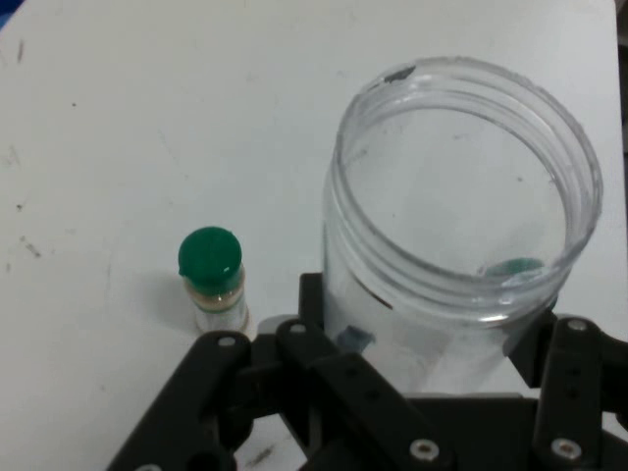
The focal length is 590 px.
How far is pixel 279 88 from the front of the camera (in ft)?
1.816

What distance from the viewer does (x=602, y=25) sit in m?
0.621

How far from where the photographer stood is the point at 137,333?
421 millimetres

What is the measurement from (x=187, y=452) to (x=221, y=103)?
47.2cm

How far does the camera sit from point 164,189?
48.7 cm

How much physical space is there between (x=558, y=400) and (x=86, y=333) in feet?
1.221

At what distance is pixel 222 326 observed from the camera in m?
0.394

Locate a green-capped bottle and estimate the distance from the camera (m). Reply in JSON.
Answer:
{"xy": [213, 280], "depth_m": 0.340}

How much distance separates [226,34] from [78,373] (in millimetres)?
351

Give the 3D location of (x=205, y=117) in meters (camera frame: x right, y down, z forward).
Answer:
(-0.097, -0.105, 0.530)

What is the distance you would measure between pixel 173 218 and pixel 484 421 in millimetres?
392

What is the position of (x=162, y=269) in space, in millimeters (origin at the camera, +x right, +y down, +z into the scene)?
(-115, 26, 449)

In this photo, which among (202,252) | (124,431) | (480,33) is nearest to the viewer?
(202,252)

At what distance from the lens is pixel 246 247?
0.462 meters

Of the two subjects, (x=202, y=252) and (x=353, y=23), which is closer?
(x=202, y=252)

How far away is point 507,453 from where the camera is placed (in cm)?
10.3

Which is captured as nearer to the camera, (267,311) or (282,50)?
(267,311)

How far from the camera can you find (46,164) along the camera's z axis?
0.495 m
